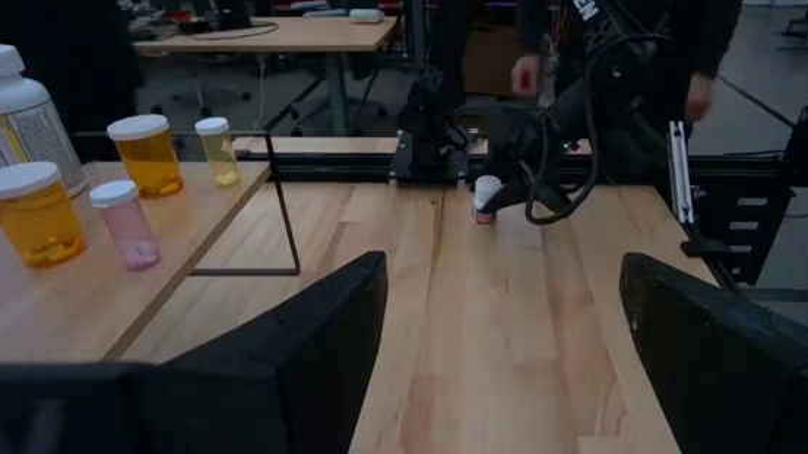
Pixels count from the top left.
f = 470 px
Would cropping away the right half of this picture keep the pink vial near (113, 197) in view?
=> yes
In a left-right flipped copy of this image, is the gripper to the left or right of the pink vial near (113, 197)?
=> left
